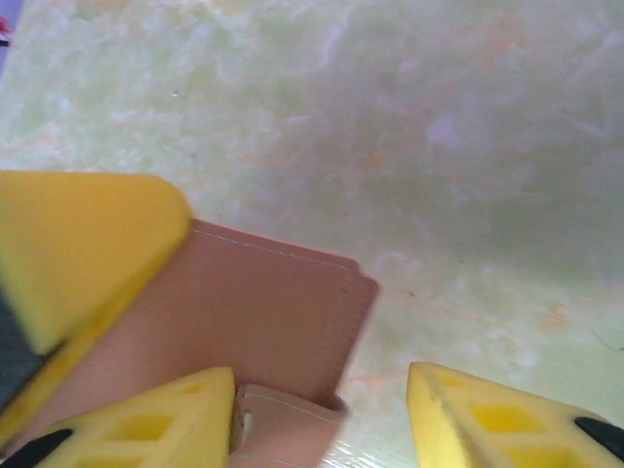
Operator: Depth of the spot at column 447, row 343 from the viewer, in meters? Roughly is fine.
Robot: Roughly 0.19 m
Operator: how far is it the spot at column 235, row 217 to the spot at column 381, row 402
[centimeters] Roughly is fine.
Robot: Roughly 14 cm
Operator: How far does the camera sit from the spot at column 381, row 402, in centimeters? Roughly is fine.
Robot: Roughly 20 cm
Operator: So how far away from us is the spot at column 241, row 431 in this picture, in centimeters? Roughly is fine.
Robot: Roughly 9 cm
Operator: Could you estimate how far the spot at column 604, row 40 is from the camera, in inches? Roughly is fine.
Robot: Roughly 7 in
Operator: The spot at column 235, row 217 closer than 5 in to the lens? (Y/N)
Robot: N
